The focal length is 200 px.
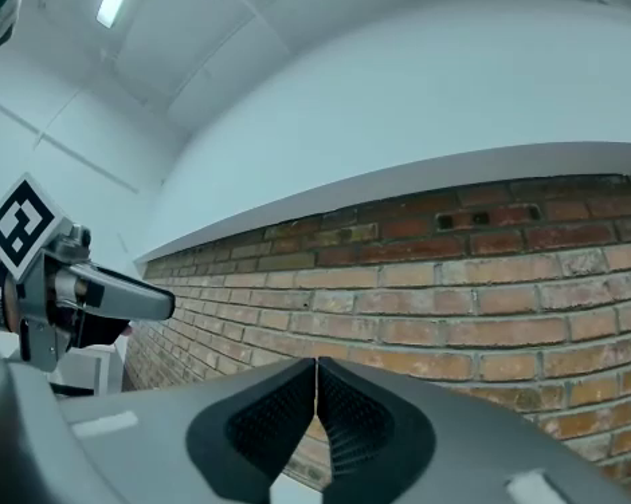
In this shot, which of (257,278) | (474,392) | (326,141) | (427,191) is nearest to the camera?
(474,392)

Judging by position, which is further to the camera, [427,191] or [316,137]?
[316,137]

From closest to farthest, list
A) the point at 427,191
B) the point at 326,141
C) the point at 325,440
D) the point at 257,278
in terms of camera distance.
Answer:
the point at 325,440, the point at 427,191, the point at 326,141, the point at 257,278

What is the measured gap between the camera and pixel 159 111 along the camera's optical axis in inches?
72.94

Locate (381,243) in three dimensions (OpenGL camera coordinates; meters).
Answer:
(0.155, 0.021, -0.461)

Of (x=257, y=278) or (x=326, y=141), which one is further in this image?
(x=257, y=278)

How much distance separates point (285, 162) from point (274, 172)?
4.2 centimetres

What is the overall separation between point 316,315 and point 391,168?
36.8 cm

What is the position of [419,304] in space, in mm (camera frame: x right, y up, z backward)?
(205, -103, -364)

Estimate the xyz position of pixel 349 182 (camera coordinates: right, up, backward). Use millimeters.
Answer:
(72, 147, -416)

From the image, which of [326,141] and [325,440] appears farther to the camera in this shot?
[326,141]

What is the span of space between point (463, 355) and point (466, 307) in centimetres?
8.8

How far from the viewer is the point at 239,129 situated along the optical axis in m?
0.996

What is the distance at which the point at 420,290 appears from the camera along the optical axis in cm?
37.4

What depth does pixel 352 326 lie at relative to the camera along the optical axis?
42.1 centimetres

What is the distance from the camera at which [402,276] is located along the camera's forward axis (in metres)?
0.406

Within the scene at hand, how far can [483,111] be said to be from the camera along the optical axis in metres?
0.284

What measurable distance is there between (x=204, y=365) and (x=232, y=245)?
48.6 centimetres

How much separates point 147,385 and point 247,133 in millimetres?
1544

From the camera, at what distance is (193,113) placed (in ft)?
6.246

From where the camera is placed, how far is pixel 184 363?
0.718 m

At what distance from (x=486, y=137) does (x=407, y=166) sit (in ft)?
0.515

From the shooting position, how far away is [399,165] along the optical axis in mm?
348
